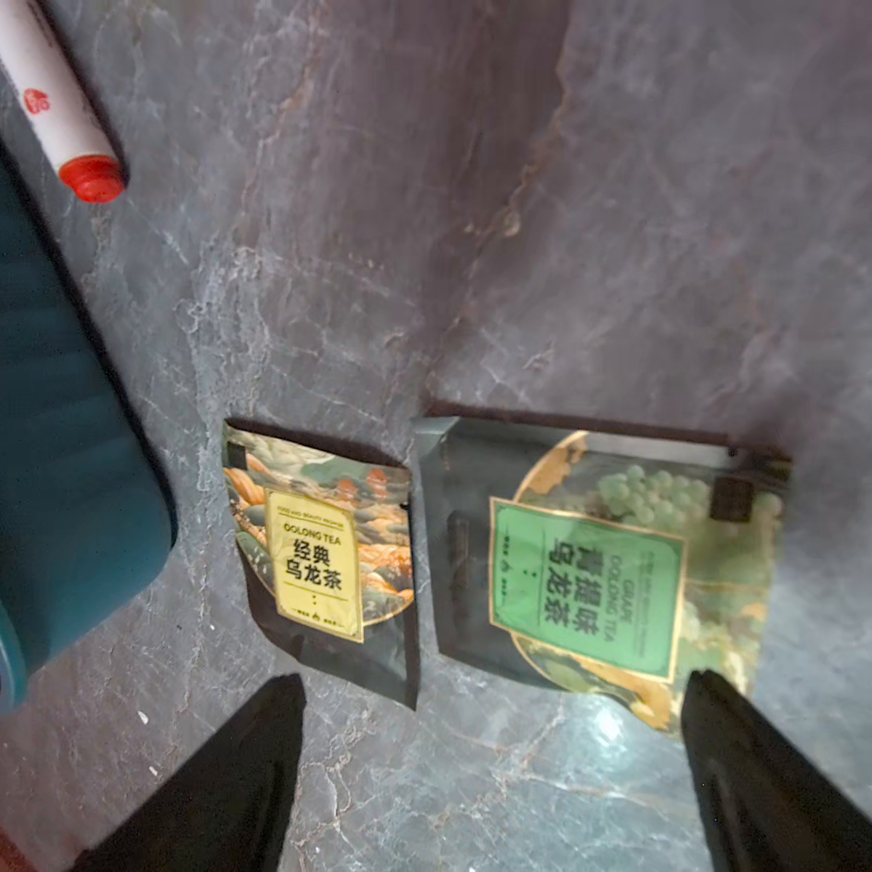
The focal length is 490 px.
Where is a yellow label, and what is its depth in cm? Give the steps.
Location: (314, 555)
Opposite edges: (307, 497), (321, 629)
Span in pixels = sqrt((321 - 307)**2 + (629 - 497)**2) = 133 px
True span ~ 4.8 cm
Distance from the camera = focal length * true span / span in pixels = 490 * 4.8 / 133 = 17.7 cm
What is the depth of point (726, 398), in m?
0.104
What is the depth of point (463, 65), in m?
0.104
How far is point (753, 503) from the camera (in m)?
0.106
